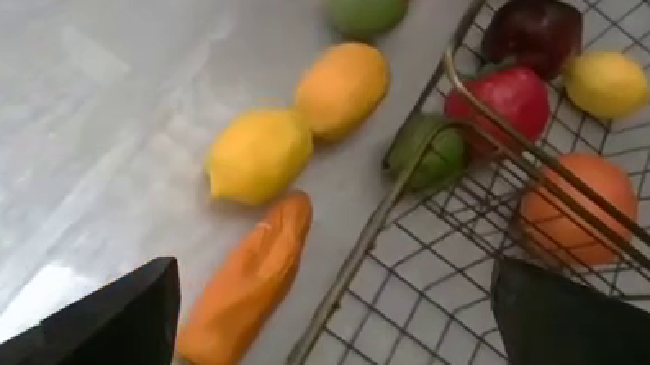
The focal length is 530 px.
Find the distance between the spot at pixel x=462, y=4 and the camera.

Somewhere near 18.7 in.

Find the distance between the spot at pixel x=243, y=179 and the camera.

Somewhere near 11.7 in.

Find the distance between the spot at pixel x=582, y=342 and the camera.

Somewhere near 3.2 in.

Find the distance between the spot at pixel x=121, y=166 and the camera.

Somewhere near 12.2 in.

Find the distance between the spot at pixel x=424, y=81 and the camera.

Somewhere near 16.8 in.

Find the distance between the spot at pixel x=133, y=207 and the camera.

Somewhere near 12.0 in.

